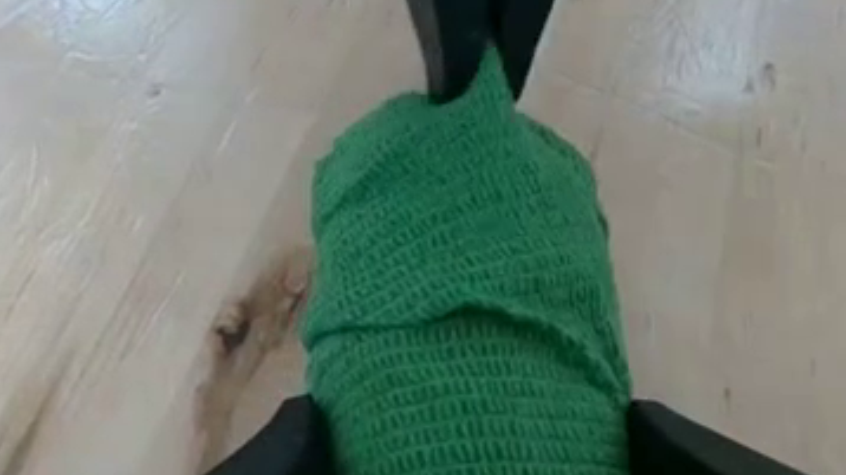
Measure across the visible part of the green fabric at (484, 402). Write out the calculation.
Actual size ≈ 4.2 cm
Edge pixels: (322, 407), (626, 398)
Size in pixels = √((626 - 322)² + (407 - 398)²) = 304 px
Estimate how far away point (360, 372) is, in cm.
10.4
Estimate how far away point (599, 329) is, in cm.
10.6
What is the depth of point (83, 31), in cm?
18.5
